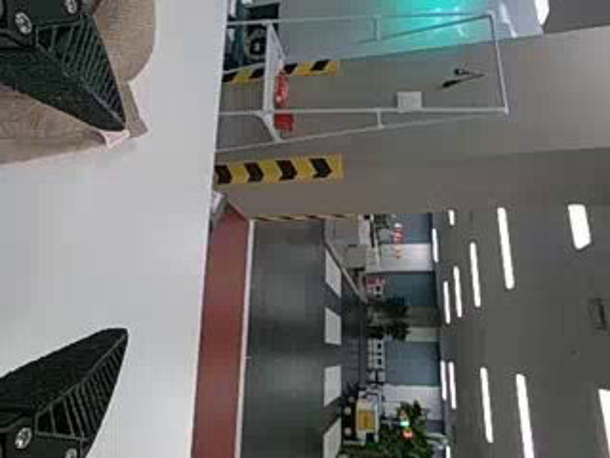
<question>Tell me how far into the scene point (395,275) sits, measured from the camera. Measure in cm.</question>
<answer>1501.3 centimetres</answer>
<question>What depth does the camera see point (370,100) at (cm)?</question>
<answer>229.2 centimetres</answer>
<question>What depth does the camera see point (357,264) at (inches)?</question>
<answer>340.0 inches</answer>
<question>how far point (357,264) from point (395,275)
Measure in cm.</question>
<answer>679.7 centimetres</answer>
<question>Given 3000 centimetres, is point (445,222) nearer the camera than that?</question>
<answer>yes</answer>
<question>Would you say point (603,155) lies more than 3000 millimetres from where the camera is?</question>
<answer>no</answer>
